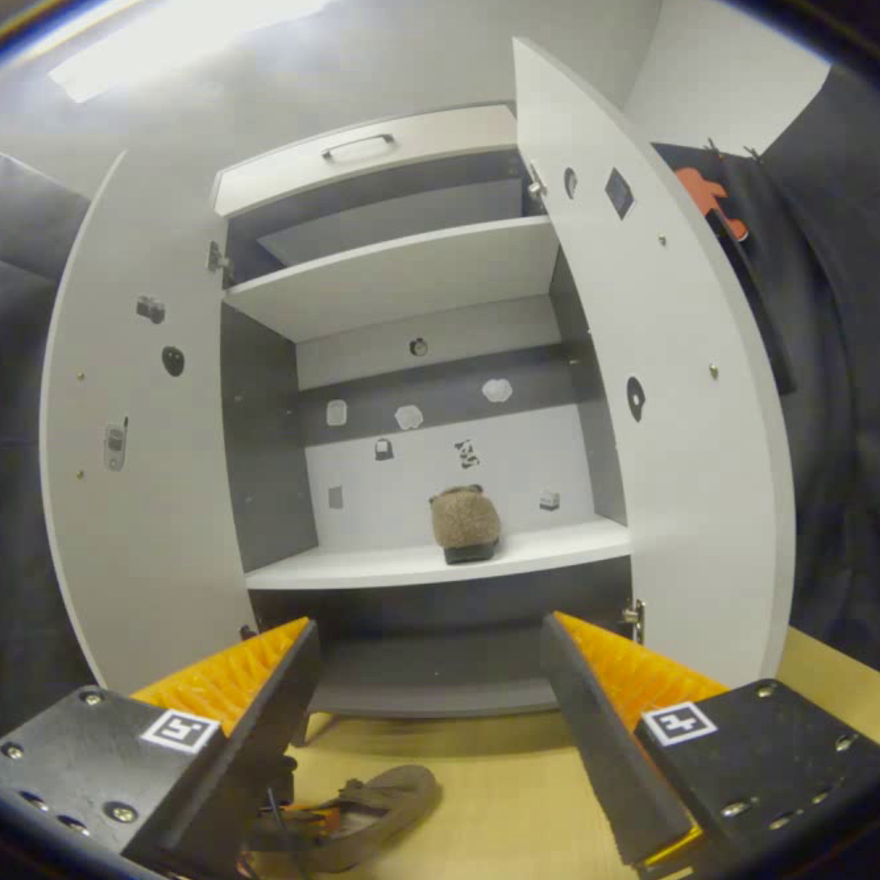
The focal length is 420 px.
The range from the camera to the drawer at pixel column 368, row 148 is 49.8 cm.
The vector from the shoe at pixel column 461, row 510 to the drawer at pixel column 368, row 148 has a length of 62.6 cm.
The shoe at pixel column 461, row 510 is approximately 7.3 cm in width.
